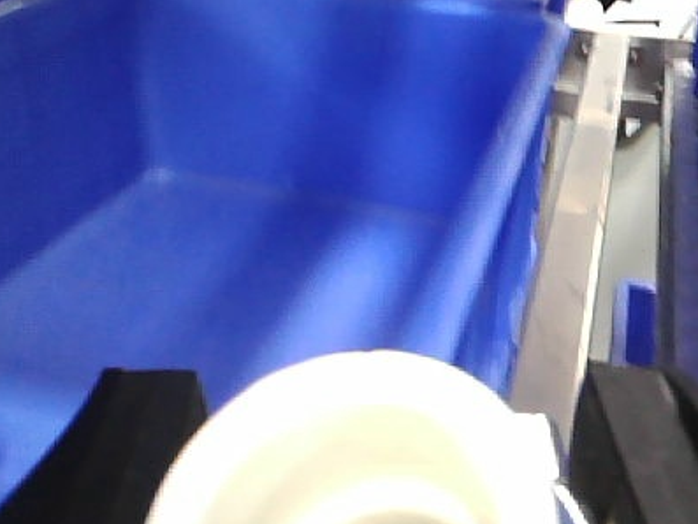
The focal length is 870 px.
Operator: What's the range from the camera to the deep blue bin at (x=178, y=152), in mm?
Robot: Depth: 655 millimeters.
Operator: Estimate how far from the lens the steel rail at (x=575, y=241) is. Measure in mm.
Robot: 583 millimeters or so.
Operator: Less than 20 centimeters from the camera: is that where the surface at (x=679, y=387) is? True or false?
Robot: True.
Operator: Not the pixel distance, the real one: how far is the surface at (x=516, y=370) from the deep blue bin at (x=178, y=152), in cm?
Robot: Somewhere around 31.4 centimeters.
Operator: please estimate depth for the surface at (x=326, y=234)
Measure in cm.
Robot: Looks like 59.3 centimeters.
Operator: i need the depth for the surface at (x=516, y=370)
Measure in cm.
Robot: Approximately 48.0 centimeters.
